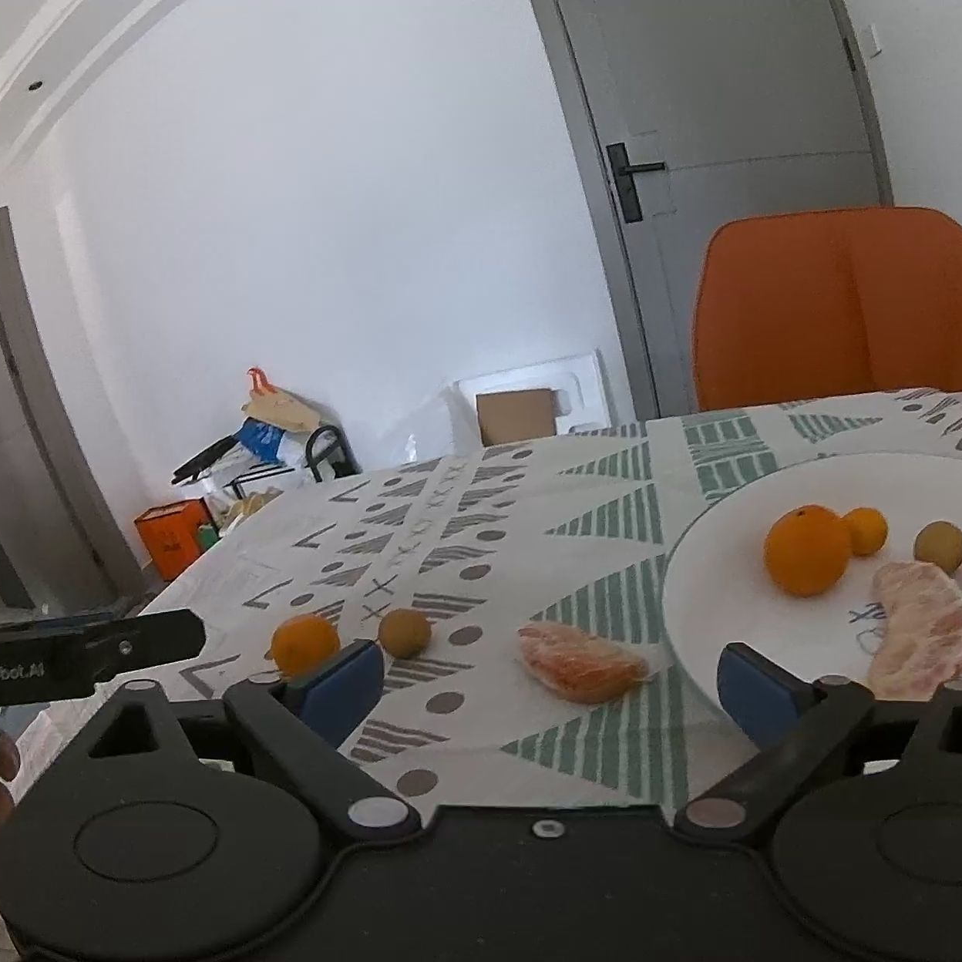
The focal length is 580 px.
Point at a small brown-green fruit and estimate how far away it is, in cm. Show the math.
Position in the image: (404, 632)
Opposite edges: (386, 614), (423, 651)
Apparent size = sqrt((423 - 386)^2 + (651 - 614)^2) = 52 px
Physical size: about 2.8 cm
Depth = focal length * physical size / apparent size = 580 * 2.8 / 52 = 31.2 cm
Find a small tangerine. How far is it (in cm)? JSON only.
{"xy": [866, 531], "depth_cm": 24.8}
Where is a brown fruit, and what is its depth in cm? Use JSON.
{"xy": [940, 545], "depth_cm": 21.9}
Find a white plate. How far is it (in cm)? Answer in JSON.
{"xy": [724, 616], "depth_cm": 22.9}
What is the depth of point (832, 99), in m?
1.16
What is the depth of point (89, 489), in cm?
204.8
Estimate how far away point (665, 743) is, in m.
0.20
